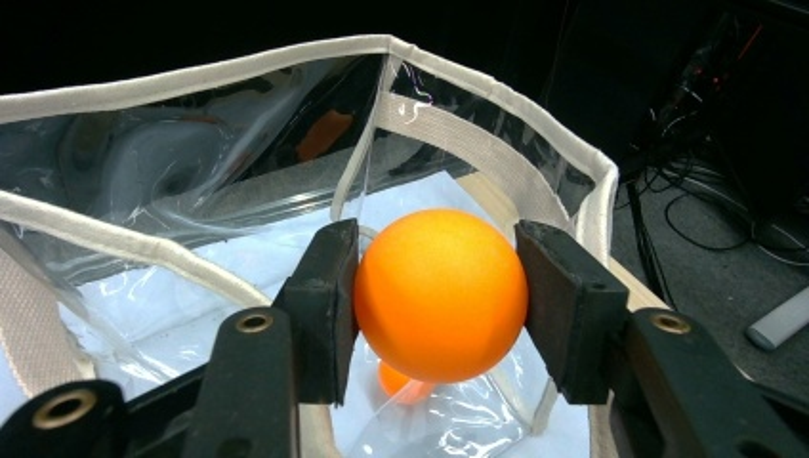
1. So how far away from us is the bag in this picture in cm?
22.7
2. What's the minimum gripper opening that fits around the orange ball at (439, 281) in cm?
3.8
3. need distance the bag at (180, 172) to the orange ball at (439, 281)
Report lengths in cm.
19.7
